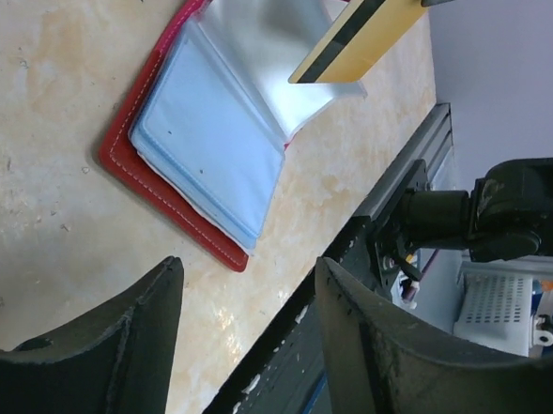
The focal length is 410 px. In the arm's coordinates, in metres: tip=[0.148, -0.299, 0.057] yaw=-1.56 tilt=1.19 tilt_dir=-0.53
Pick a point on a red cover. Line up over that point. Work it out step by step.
Red cover: at (117, 157)
Spot straight below the gripper: (160, 261)
Offset right in the picture ≈ -0.030 m
Offset up in the picture ≈ 0.040 m
Picture right, in the arm's axes = (cos(yaw), sin(yaw)) = (cos(-1.56), sin(-1.56)) = (0.011, -1.000)
Picture up, in the arm's axes = (-sin(yaw), cos(yaw)) = (1.000, 0.011)
Move = offset right × picture right + offset up × picture up = -0.030 × (0.011, -1.000) + 0.040 × (1.000, 0.011) = (0.040, 0.030) m
New position = tip + move = (0.148, -0.299) + (0.040, 0.030) = (0.188, -0.269) m
Length of the move = √(0.040² + 0.030²) = 0.050 m
Lined up before moving (within 0.02 m)? 0.050 ≥ 0.02, so no
